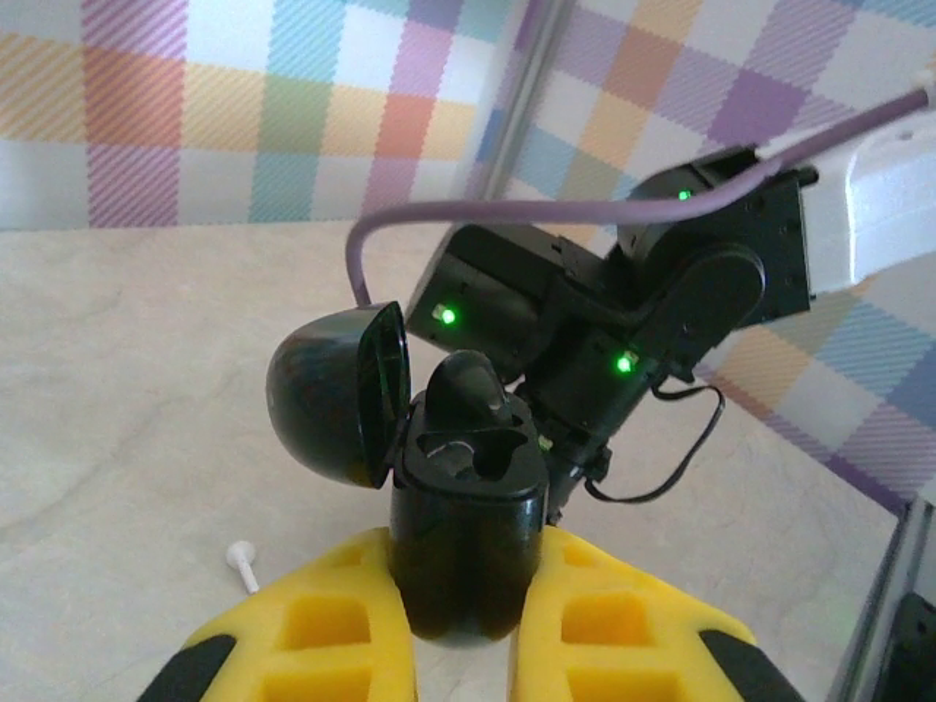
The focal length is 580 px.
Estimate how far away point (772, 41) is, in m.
0.683
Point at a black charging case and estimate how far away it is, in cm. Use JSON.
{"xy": [461, 505], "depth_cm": 6.6}
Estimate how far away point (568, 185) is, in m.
0.908
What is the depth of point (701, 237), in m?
0.221
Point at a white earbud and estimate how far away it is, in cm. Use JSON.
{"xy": [242, 563], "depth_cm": 32.6}
